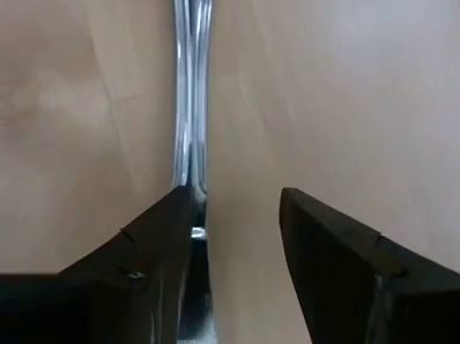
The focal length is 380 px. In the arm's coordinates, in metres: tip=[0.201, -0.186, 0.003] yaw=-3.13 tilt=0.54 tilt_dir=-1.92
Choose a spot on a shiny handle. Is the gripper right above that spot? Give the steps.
Shiny handle: pixel (191, 66)
Going straight down, the gripper lands at: (217, 204)
Gap right in the image: about -0.009 m
Gap up in the image: about 0.042 m
Image right, in the arm's axes = (cos(yaw), sin(yaw)) = (cos(-3.13), sin(-3.13)) = (-1.000, -0.012)
Image up, in the arm's axes = (-sin(yaw), cos(yaw)) = (0.012, -1.000)
Move = gap right * image right + gap up * image up = -0.009 * (-1.000, -0.012) + 0.042 * (0.012, -1.000) = (0.010, -0.042) m
New position = tip + move = (0.201, -0.186) + (0.010, -0.042) = (0.211, -0.228) m
Length of the move = sqrt(0.010^2 + (-0.042)^2) = 0.043 m
Lined up (within 0.02 m)? 0.043 >= 0.02, so no
